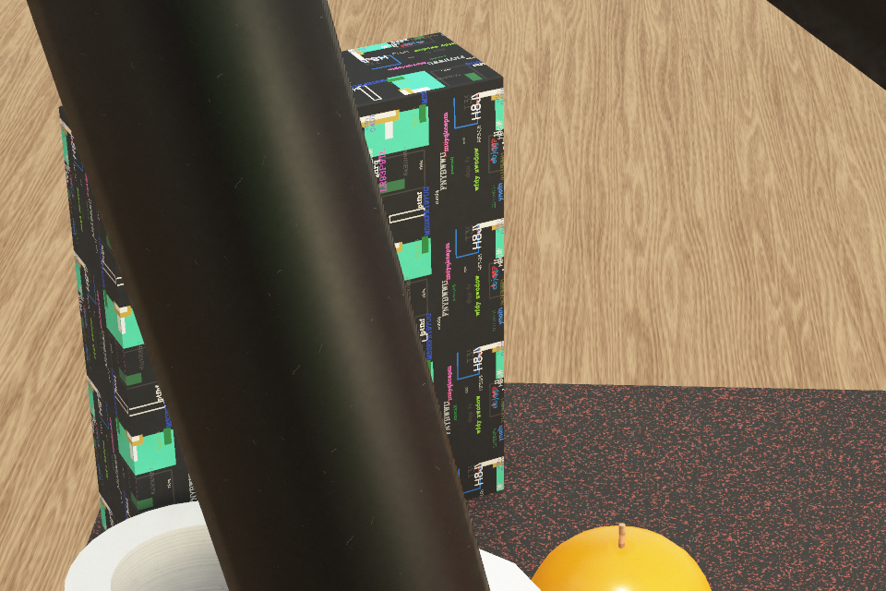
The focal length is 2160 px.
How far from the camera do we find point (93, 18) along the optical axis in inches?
20.37

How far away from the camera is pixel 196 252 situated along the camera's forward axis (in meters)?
0.544

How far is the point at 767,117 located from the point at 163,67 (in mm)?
2479

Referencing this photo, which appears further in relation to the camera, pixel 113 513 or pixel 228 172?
pixel 113 513

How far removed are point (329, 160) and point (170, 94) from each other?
4.6 cm

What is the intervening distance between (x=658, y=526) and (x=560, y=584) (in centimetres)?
15.3

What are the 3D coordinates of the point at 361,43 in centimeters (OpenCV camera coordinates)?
(-12.1, -37.3, 320.5)

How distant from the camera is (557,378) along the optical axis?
232.4 cm

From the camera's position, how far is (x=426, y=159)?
2.992 feet

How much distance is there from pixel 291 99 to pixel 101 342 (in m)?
0.398

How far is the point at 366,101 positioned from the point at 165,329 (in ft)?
1.116

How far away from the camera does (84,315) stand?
3.049ft

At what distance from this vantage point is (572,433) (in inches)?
41.46

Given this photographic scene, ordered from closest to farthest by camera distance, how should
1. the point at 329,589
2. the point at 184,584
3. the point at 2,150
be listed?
the point at 329,589
the point at 184,584
the point at 2,150

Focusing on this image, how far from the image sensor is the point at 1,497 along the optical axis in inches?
83.94

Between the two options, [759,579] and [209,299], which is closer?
[209,299]

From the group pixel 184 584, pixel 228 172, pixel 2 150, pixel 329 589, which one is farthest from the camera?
pixel 2 150

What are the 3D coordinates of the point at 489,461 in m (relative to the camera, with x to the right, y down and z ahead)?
(0.021, 0.076, 0.997)

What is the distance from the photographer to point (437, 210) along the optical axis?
3.035 ft

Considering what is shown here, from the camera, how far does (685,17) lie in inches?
129.34

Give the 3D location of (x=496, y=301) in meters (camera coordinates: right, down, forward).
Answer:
(0.024, 0.003, 0.961)

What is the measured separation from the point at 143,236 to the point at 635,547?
349 millimetres

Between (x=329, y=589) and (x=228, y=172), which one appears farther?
(x=329, y=589)
